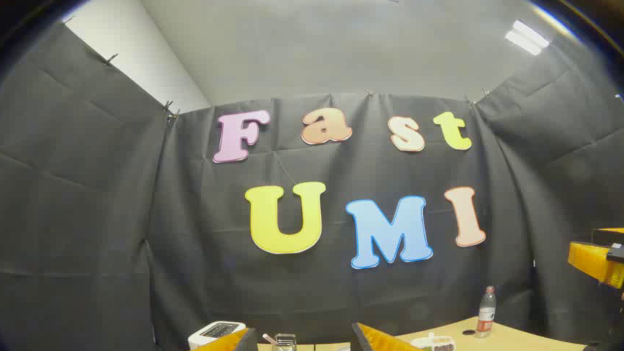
Tell me the distance between the camera and point (466, 85). Answer in m.

Its depth is about 2.1 meters.

What's the distance from my viewpoint to point (362, 144)? Answer in m.

Roughly 1.1 meters.

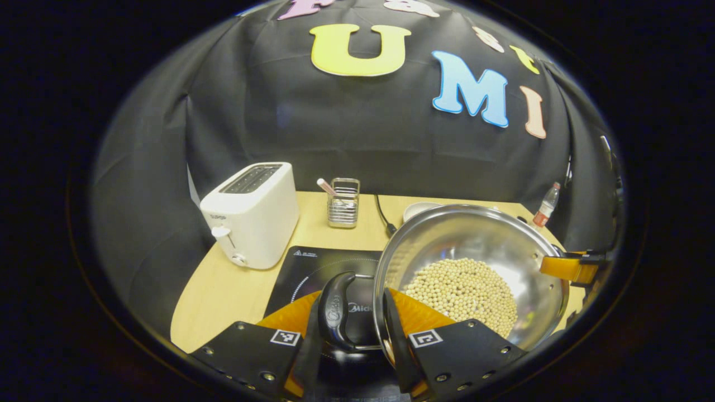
Tell me the distance between the camera and point (446, 198). Answer in m.

Its depth is about 0.6 meters.

What's the distance from my viewpoint to point (260, 102)? Answer in m.

Roughly 0.4 meters.

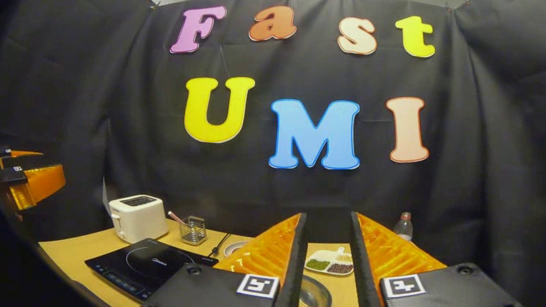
Tell me the distance between the camera and point (484, 154). Answer in m.

Its depth is about 0.7 meters.

What's the distance from my viewpoint to point (299, 100)? Answer in m.

Roughly 0.9 meters.

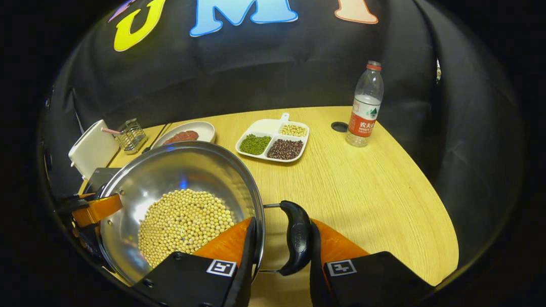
Tell me the distance between the camera and point (198, 216). Answer in m.

Its depth is about 0.2 meters.

What's the distance from my viewpoint to point (278, 70)? Answer in m.

Roughly 0.5 meters.

